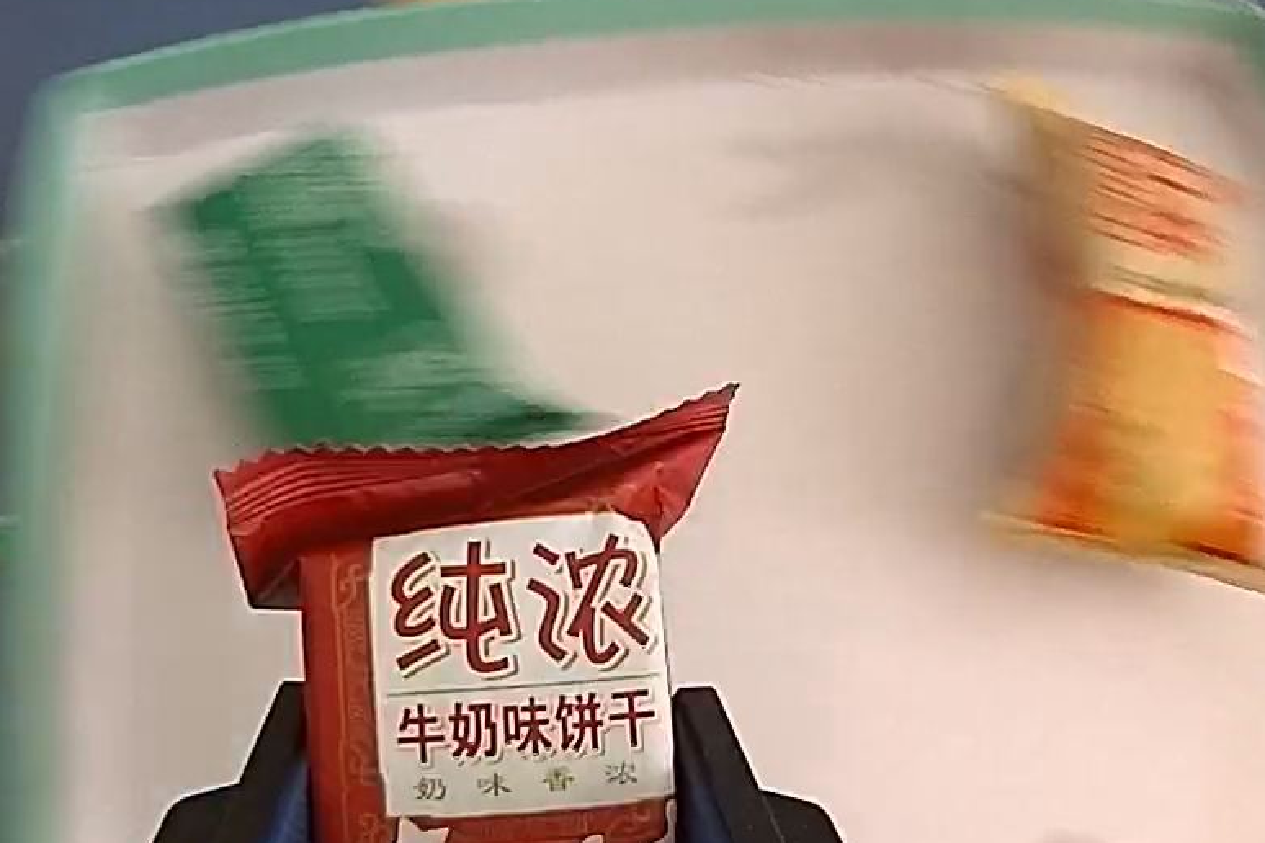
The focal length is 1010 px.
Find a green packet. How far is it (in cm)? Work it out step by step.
Position in the image: (353, 293)
Endpoints: (255, 422), (435, 271)
Size in pixels = √((435 - 255)² + (422 - 271)²) = 235 px
Actual size ≈ 4.0 cm
Distance = focal length × actual size / size in pixels = 1010 × 4.0 / 235 = 17.2 cm
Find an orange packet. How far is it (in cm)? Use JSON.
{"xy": [1146, 358], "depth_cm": 14.2}
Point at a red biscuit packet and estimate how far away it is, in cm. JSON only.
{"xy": [492, 734], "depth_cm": 9.8}
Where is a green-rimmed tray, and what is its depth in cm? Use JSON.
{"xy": [75, 113], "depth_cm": 20.7}
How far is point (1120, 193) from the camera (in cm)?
15.1
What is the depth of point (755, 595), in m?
0.173
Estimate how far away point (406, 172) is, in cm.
21.0
